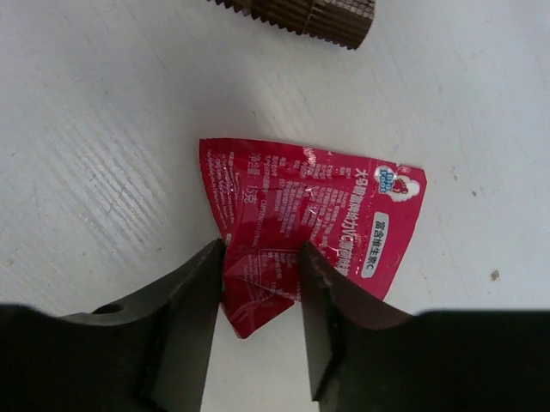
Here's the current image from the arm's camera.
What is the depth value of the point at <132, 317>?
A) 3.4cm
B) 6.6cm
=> B)
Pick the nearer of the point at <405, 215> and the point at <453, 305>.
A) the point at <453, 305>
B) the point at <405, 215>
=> B)
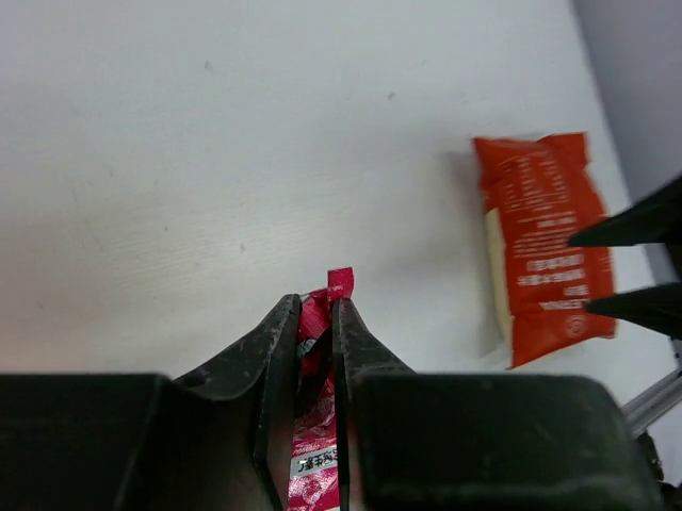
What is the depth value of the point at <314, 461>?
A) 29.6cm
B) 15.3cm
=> B)
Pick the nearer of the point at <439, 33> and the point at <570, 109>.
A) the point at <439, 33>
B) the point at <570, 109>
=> A)
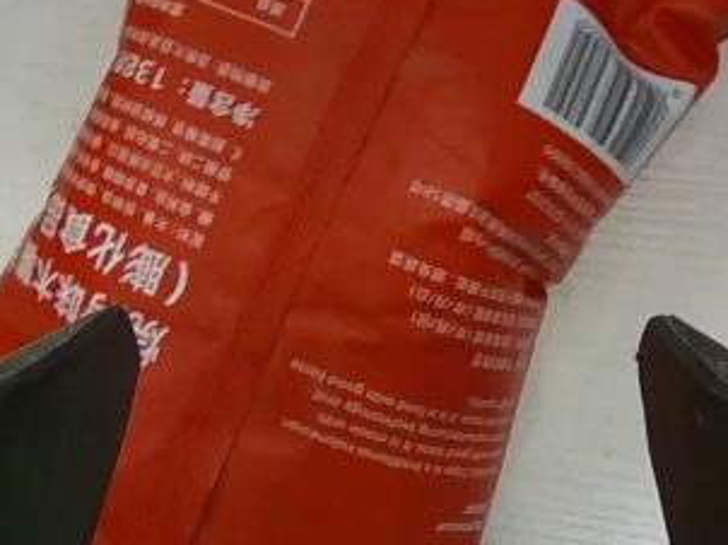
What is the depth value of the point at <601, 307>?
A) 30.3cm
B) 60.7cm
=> A)
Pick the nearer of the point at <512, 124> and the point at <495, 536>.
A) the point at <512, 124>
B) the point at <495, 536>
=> A)
